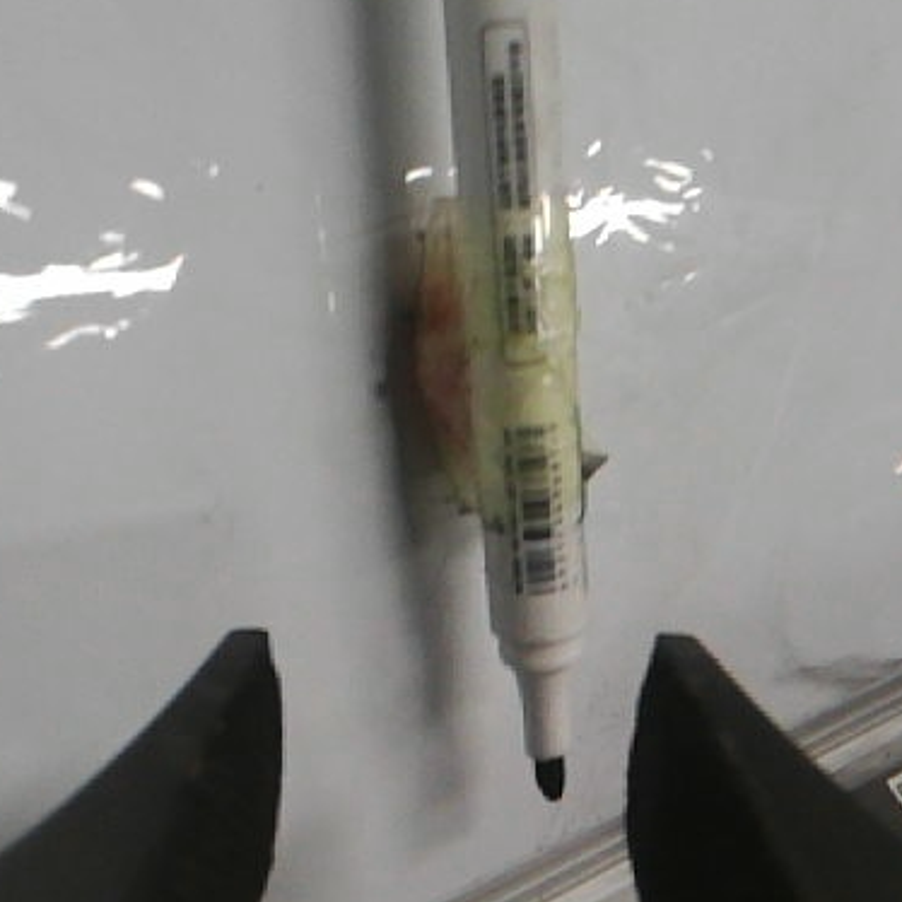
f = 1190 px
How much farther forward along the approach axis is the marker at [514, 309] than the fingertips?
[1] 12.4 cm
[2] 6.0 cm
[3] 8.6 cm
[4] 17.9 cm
2
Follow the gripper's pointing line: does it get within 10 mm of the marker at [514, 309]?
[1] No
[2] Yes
1
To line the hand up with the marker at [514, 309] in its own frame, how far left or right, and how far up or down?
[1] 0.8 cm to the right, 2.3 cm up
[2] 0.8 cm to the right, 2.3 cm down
1
